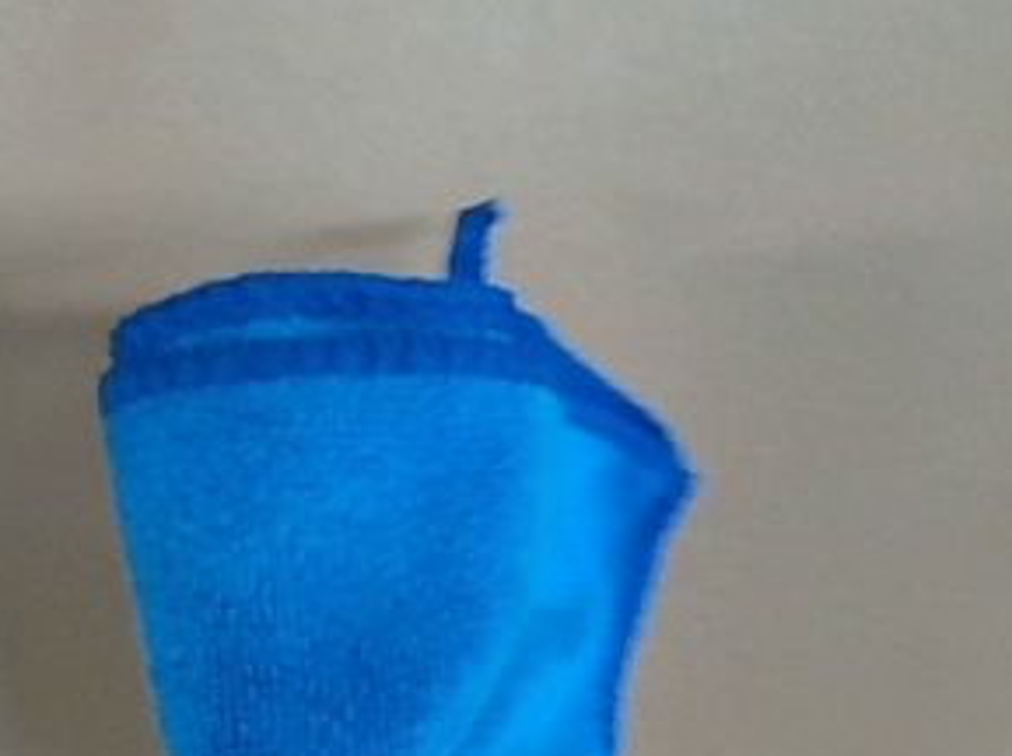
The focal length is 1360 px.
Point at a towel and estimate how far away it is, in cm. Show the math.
Position in the image: (397, 516)
Opposite edges: (165, 753), (634, 636)
Size in the image = sqrt((634 - 165)^2 + (753 - 636)^2) = 483 px
Physical size ≈ 5.7 cm
Distance from the camera = focal length * physical size / size in the image = 1360 * 5.7 / 483 = 16.0 cm
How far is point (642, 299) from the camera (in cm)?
35.0
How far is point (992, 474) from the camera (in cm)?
37.0
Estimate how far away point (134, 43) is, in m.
0.323
